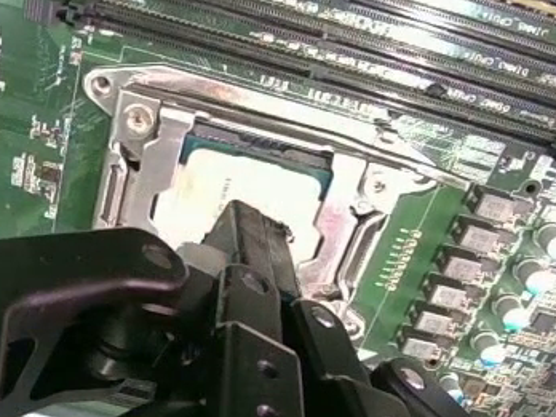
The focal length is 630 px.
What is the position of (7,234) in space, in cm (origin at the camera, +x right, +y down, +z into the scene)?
(-8.6, 0.8, 19.4)

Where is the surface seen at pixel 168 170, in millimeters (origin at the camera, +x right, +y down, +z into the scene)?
(-31, -11, 180)

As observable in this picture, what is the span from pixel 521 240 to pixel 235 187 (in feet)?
0.297

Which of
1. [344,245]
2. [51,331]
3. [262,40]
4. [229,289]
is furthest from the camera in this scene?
[344,245]

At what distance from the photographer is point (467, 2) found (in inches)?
6.77

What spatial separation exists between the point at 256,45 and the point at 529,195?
0.304 feet

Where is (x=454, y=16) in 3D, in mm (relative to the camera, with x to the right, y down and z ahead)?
(44, -48, 173)

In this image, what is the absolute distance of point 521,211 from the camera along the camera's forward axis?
198 mm

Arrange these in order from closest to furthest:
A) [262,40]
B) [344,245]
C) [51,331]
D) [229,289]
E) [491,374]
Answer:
1. [51,331]
2. [229,289]
3. [262,40]
4. [344,245]
5. [491,374]

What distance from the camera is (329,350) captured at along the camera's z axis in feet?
0.375

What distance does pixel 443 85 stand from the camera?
18.0 cm

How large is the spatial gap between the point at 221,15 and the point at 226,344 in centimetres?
10.4

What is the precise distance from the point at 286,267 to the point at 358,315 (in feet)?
0.255

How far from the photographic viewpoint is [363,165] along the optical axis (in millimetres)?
184

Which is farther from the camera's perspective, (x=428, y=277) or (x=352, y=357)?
(x=428, y=277)

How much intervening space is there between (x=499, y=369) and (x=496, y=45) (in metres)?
0.111

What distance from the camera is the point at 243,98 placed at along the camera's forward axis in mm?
178

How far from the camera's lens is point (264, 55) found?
174 mm

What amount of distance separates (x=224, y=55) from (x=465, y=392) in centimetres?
14.2

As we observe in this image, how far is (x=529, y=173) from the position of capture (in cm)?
19.4

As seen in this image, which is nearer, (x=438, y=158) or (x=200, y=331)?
(x=200, y=331)

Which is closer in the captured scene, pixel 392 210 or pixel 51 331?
pixel 51 331

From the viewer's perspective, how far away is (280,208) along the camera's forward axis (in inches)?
7.31
